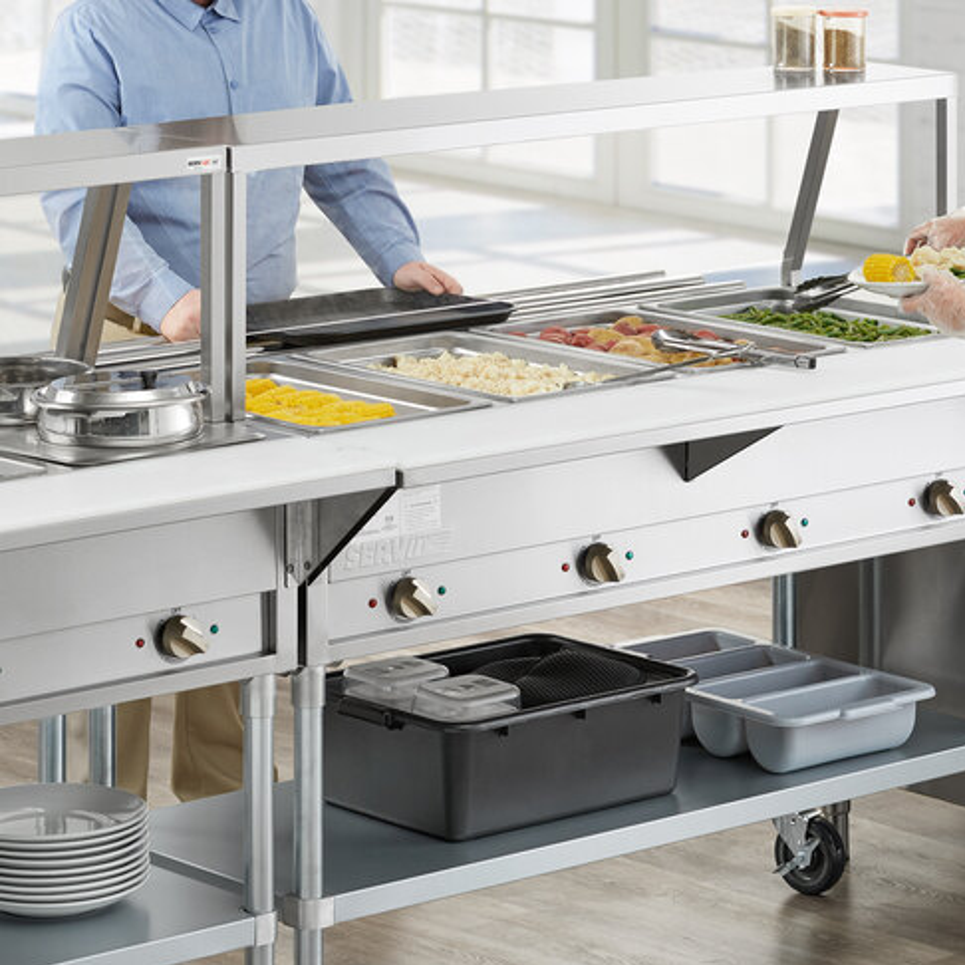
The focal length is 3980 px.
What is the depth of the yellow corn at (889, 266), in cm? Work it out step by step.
Edges: (861, 271), (915, 271)
Real size ≈ 7.5 cm
Size in pixels = 915 - 861 = 54 px
Depth = focal length * real size / size in pixels = 3980 * 7.5 / 54 = 552.8 cm
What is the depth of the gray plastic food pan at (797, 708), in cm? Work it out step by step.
Edges: (697, 738), (931, 687)
Real size ≈ 35.3 cm
Size in pixels = sqrt((931 - 697)^2 + (738 - 687)^2) = 239 px
Depth = focal length * real size / size in pixels = 3980 * 35.3 / 239 = 587.8 cm
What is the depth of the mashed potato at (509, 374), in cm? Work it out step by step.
Edges: (382, 365), (609, 379)
Real size ≈ 30.6 cm
Size in pixels = sqrt((609 - 382)^2 + (379 - 365)^2) = 227 px
Depth = focal length * real size / size in pixels = 3980 * 30.6 / 227 = 536.5 cm
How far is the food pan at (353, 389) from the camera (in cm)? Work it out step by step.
Edges: (254, 357), (489, 406)
Real size ≈ 31.3 cm
Size in pixels = sqrt((489 - 254)^2 + (406 - 357)^2) = 240 px
Depth = focal length * real size / size in pixels = 3980 * 31.3 / 240 = 519.1 cm
